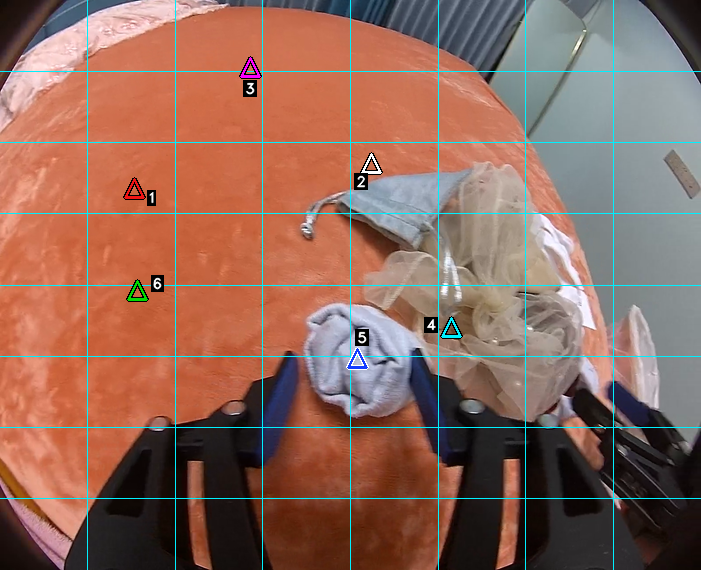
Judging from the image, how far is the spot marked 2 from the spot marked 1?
Roughly 213 millimetres.
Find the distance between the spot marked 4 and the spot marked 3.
My estimate is 451 millimetres.
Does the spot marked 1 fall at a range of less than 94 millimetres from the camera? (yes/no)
no
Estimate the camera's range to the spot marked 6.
About 125 millimetres.
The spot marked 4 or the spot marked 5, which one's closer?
I'd say the spot marked 5.
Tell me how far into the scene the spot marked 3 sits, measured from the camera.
299 millimetres.
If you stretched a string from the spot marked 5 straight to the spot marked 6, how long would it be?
They're about 135 millimetres apart.
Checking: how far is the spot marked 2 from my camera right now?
It's roughly 234 millimetres from the lens.
